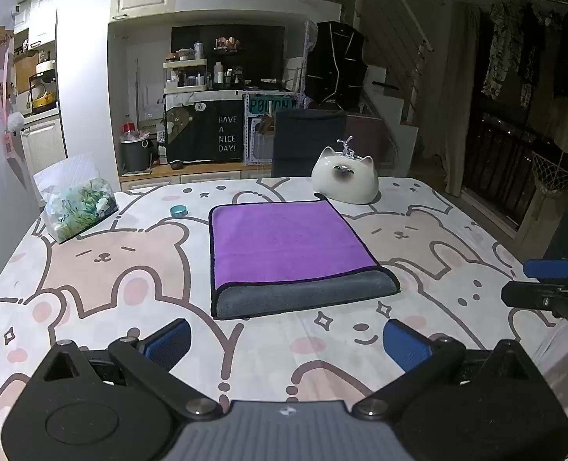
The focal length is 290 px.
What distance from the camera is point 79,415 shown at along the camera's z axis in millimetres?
44

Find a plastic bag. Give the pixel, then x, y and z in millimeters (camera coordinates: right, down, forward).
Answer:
[79, 203], at (-452, -71, 531)

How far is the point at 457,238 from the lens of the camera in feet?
2.056

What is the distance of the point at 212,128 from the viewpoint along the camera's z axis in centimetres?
213.3

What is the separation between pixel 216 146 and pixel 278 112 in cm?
106.3

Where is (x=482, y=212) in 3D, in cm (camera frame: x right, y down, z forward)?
(207.5, -23.3, 255.5)

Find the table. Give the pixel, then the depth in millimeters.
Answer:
(105, 265), 457 millimeters

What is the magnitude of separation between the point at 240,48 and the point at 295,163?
1.190 metres

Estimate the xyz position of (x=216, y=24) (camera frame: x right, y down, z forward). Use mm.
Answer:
(-554, -1725, 1928)

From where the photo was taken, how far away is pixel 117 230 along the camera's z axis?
0.556 meters

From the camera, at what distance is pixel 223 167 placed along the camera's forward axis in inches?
89.38

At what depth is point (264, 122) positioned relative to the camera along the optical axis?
83.86 inches

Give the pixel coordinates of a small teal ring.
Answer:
(177, 211)

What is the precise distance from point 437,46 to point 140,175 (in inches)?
125.91

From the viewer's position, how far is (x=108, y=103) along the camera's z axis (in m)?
1.697

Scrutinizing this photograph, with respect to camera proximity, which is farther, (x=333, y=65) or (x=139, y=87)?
(x=139, y=87)

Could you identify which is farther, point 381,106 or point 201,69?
point 381,106

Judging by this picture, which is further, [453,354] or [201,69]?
[201,69]

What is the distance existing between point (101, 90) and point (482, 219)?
3494 millimetres

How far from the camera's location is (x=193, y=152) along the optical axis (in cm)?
220.1

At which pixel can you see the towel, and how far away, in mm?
(287, 250), 530 mm
